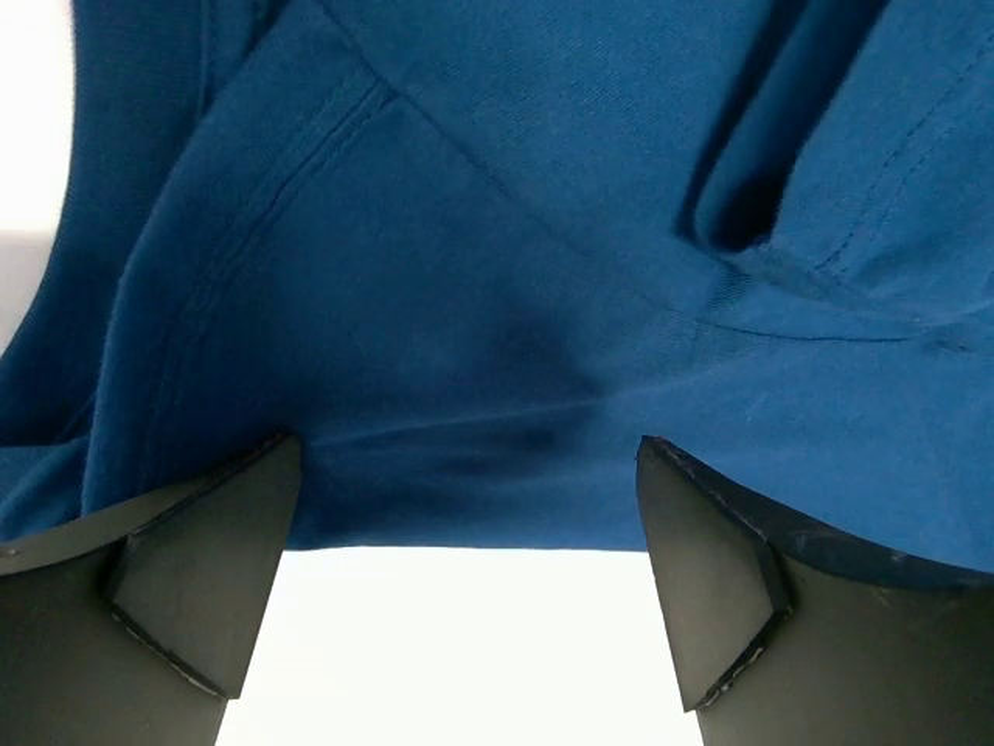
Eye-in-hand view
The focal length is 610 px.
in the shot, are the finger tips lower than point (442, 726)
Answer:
no
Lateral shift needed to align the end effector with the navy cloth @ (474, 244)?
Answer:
0.3 centimeters to the right
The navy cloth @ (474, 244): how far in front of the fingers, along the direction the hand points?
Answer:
1.9 centimeters
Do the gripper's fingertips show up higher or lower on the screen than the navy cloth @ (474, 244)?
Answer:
lower
